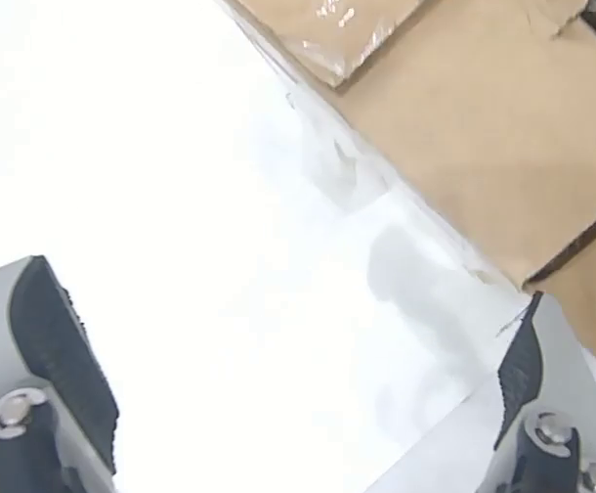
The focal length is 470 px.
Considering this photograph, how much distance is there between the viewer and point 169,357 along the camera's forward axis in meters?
0.415

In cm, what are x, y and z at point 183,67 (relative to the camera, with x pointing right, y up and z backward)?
(-10.1, 15.8, -41.7)

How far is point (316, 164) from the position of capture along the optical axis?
1.273ft

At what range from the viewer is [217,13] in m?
0.410

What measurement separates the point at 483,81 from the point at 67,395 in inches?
7.84

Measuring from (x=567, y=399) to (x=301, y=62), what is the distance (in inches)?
6.99

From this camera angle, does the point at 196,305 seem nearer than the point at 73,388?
No

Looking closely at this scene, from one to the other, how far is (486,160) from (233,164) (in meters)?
0.243

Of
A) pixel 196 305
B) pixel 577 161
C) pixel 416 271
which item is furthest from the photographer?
pixel 196 305

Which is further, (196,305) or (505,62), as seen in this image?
(196,305)

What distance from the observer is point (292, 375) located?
0.388 m

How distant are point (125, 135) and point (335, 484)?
358mm

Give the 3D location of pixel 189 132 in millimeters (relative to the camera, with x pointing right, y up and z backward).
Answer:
(-96, 100, -415)

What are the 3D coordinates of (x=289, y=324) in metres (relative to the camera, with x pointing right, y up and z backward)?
(-0.007, -0.065, -0.390)

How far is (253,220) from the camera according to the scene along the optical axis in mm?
399

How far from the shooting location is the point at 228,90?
407 mm

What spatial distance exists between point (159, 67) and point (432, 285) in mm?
303

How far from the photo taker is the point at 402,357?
0.368 metres

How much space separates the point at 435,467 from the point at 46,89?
52.6cm

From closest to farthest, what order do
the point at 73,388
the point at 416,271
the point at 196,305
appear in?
the point at 73,388 < the point at 416,271 < the point at 196,305

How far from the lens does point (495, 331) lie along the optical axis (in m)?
0.352

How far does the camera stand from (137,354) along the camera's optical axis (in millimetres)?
422

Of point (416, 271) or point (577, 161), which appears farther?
point (416, 271)
